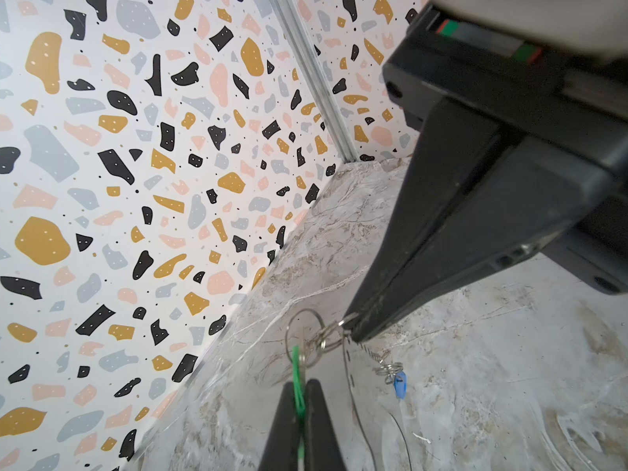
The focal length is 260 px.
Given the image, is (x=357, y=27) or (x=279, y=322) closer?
(x=279, y=322)

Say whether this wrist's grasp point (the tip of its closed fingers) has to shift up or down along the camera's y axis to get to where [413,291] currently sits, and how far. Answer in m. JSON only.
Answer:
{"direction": "up", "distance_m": 0.038}

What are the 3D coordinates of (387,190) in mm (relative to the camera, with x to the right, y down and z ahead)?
(159, -90, 598)

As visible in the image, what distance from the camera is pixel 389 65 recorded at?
0.307ft

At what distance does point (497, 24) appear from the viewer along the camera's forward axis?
80mm

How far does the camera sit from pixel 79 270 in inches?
15.59

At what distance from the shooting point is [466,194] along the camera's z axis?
0.08m

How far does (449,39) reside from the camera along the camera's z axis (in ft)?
0.28

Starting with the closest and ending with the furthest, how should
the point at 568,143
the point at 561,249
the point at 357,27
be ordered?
the point at 568,143, the point at 561,249, the point at 357,27

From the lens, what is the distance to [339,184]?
0.71 meters

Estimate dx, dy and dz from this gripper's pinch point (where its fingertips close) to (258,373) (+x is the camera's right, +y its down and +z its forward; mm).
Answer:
(-90, 167, 346)

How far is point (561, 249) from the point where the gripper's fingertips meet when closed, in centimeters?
11.1

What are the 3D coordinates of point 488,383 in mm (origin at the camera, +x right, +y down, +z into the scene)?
(190, 151, 294)

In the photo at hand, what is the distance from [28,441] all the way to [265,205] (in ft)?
1.83

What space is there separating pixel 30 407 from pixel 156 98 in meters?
0.50

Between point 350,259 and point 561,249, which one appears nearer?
point 561,249

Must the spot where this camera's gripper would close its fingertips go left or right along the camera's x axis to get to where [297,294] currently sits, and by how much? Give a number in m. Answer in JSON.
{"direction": "left", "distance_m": 0.027}

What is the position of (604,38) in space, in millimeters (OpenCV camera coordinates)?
(67, -43, 68)

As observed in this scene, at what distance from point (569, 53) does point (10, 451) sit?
67.4 cm

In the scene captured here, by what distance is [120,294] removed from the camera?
43.7 centimetres

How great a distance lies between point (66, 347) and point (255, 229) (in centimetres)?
39.1

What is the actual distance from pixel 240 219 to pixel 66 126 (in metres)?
0.32

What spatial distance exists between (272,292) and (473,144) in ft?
1.71

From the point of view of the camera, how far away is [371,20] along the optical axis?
1.815 ft

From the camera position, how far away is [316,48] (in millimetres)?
651

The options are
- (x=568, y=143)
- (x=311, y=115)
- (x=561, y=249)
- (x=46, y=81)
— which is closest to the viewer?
(x=568, y=143)
